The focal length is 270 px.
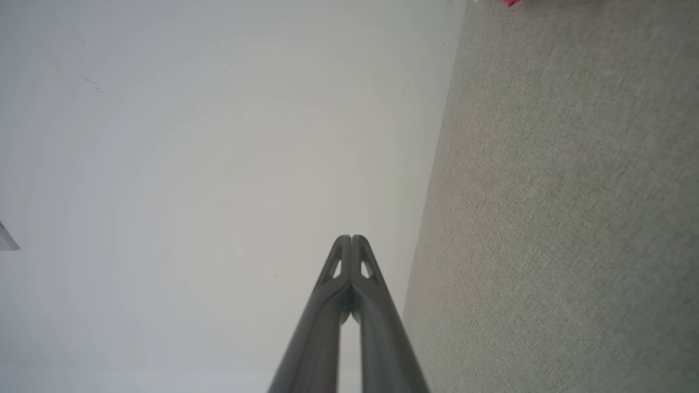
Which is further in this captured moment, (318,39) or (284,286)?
(284,286)

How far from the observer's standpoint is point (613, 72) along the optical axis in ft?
0.39

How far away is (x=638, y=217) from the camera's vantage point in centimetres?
10.8

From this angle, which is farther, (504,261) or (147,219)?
(147,219)

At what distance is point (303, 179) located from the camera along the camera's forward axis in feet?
1.98

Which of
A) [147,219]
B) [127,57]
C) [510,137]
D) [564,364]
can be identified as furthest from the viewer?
[147,219]

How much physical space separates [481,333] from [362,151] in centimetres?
42.9

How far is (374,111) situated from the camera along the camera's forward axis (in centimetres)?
55.4

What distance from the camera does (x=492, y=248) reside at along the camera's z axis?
0.700 feet

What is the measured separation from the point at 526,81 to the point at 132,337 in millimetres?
1048

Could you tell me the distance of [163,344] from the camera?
0.77 m

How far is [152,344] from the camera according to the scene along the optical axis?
0.76m

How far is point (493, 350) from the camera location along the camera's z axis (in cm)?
21.2

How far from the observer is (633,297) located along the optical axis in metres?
0.11

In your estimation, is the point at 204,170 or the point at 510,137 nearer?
the point at 510,137

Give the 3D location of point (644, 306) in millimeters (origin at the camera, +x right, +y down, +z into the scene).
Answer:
(124, 46, 105)

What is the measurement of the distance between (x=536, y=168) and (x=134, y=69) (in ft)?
2.00

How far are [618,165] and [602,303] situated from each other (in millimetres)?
66

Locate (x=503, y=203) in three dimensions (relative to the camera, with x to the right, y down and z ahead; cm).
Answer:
(11.6, 0.6, 20.0)

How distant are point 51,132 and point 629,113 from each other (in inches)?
31.10

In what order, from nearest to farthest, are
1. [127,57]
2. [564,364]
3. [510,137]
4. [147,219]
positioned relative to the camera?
[564,364] → [510,137] → [127,57] → [147,219]

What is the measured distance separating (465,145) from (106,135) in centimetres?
63.2

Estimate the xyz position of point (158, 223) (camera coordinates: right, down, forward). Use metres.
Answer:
(-0.434, 0.064, 0.608)
